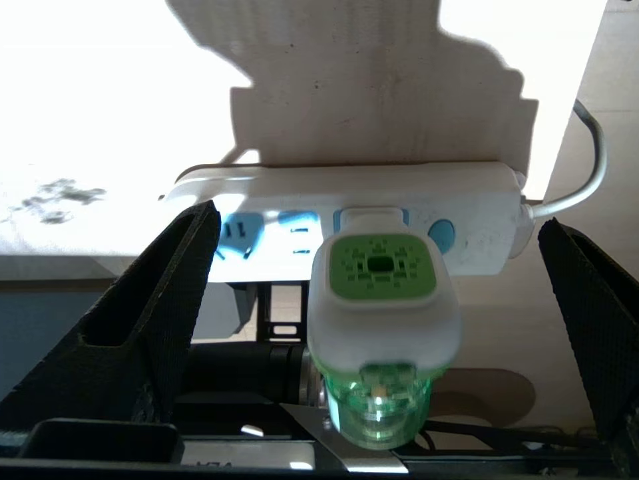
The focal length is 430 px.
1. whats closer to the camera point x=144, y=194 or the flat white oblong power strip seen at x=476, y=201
The flat white oblong power strip seen at x=476, y=201
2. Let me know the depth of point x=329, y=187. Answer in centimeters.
About 21.0 cm
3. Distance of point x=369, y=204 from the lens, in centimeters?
About 20.7 cm
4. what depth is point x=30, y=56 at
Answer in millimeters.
About 191 mm
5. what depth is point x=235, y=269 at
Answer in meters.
About 0.230 m
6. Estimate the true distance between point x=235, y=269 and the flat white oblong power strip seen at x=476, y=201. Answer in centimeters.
About 12.7 cm
